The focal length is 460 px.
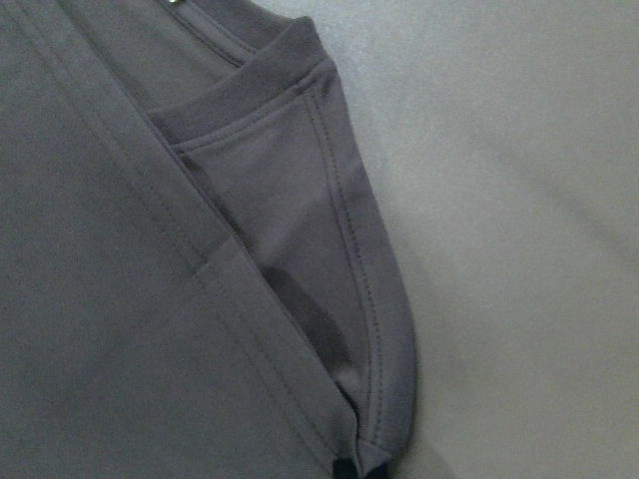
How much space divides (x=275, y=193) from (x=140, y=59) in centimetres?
7.9

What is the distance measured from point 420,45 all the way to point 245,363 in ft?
0.43

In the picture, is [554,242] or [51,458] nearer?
[554,242]

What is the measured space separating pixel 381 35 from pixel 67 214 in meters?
0.14

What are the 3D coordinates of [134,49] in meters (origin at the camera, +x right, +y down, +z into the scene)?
(-0.075, -0.076, 0.185)

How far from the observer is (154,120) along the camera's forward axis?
0.588 ft

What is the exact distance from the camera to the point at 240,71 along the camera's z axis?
17.6cm

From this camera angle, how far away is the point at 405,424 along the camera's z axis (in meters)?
0.15

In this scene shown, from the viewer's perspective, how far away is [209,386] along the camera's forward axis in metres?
0.17

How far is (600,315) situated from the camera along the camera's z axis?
0.15 meters

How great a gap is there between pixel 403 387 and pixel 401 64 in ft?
0.37

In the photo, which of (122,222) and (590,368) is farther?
(122,222)

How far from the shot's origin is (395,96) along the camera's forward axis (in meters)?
0.17

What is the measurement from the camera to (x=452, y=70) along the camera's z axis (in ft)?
0.54

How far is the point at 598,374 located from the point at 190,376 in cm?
13.9

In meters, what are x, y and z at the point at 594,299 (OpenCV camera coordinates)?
(0.089, 0.020, 0.149)

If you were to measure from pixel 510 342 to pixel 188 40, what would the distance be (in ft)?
0.54

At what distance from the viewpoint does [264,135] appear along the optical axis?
0.17 m

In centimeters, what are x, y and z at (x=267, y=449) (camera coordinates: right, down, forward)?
(-1.9, 7.3, 15.9)

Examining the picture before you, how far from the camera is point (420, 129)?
164mm

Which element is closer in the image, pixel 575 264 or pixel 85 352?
pixel 575 264
